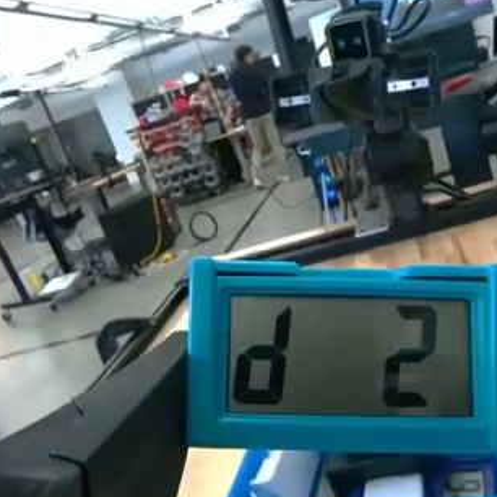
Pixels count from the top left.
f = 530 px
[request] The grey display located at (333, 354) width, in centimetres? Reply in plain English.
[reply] roughly 2.1 centimetres
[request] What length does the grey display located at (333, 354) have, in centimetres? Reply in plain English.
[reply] 4.3 centimetres.
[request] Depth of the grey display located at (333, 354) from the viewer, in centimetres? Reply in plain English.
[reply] 9.5 centimetres.
